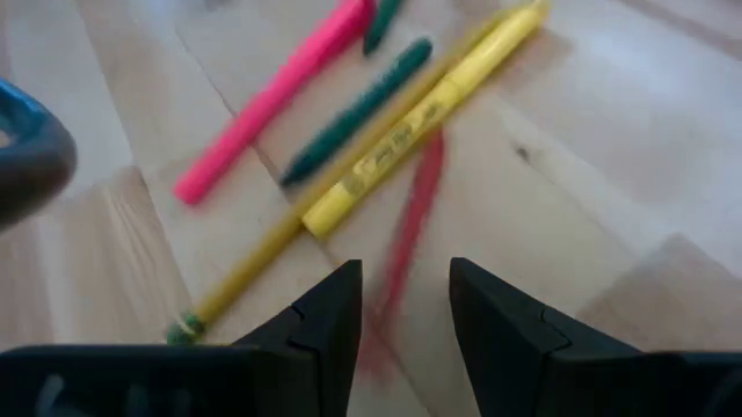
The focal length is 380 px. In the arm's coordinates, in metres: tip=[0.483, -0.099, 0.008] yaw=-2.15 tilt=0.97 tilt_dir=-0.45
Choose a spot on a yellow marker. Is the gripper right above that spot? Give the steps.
Yellow marker: pixel (429, 104)
Where the gripper would land: (410, 285)
Gap right in the image ≈ 0.012 m
Gap up in the image ≈ 0.066 m
Image right, in the arm's axes = (cos(yaw), sin(yaw)) = (cos(-2.15), sin(-2.15)) = (-0.547, -0.837)
Image up, in the arm's axes = (-sin(yaw), cos(yaw)) = (0.837, -0.547)
Move = gap right × image right + gap up × image up = 0.012 × (-0.547, -0.837) + 0.066 × (0.837, -0.547) = (0.049, -0.046) m
New position = tip + move = (0.483, -0.099) + (0.049, -0.046) = (0.532, -0.145) m
Length of the move = √(0.049² + (-0.046)²) = 0.067 m
Lined up (within 0.02 m)? 0.067 ≥ 0.02, so no
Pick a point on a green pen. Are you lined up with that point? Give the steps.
Green pen: pixel (361, 110)
Where the gripper would land: (410, 285)
Gap right in the image ≈ -0.015 m
Gap up in the image ≈ 0.073 m
Image right, in the arm's axes = (cos(yaw), sin(yaw)) = (cos(-2.15), sin(-2.15)) = (-0.547, -0.837)
Image up, in the arm's axes = (-sin(yaw), cos(yaw)) = (0.837, -0.547)
Move = gap right × image right + gap up × image up = -0.015 × (-0.547, -0.837) + 0.073 × (0.837, -0.547) = (0.069, -0.027) m
New position = tip + move = (0.483, -0.099) + (0.069, -0.027) = (0.552, -0.126) m
Length of the move = √(0.069² + (-0.027)²) = 0.074 m
Lined up (within 0.02 m)? 0.074 ≥ 0.02, so no
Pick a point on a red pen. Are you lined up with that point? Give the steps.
Red pen: pixel (413, 209)
Where the gripper would land: (410, 285)
Gap right in the image ≈ 0.002 m
Gap up in the image ≈ 0.026 m
Image right, in the arm's axes = (cos(yaw), sin(yaw)) = (cos(-2.15), sin(-2.15)) = (-0.547, -0.837)
Image up, in the arm's axes = (-sin(yaw), cos(yaw)) = (0.837, -0.547)
Move = gap right × image right + gap up × image up = 0.002 × (-0.547, -0.837) + 0.026 × (0.837, -0.547) = (0.021, -0.016) m
New position = tip + move = (0.483, -0.099) + (0.021, -0.016) = (0.504, -0.115) m
Length of the move = √(0.021² + (-0.016)²) = 0.026 m
Lined up (within 0.02 m)? 0.026 ≥ 0.02, so no
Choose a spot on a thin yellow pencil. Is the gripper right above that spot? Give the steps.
Thin yellow pencil: pixel (232, 289)
Where the gripper would land: (410, 285)
Gap right in the image ≈ -0.057 m
Gap up in the image ≈ 0.002 m
Image right, in the arm's axes = (cos(yaw), sin(yaw)) = (cos(-2.15), sin(-2.15)) = (-0.547, -0.837)
Image up, in the arm's axes = (-sin(yaw), cos(yaw)) = (0.837, -0.547)
Move = gap right × image right + gap up × image up = -0.057 × (-0.547, -0.837) + 0.002 × (0.837, -0.547) = (0.033, 0.047) m
New position = tip + move = (0.483, -0.099) + (0.033, 0.047) = (0.516, -0.052) m
Length of the move = √(0.033² + 0.047²) = 0.057 m
Lined up (within 0.02 m)? 0.057 ≥ 0.02, so no
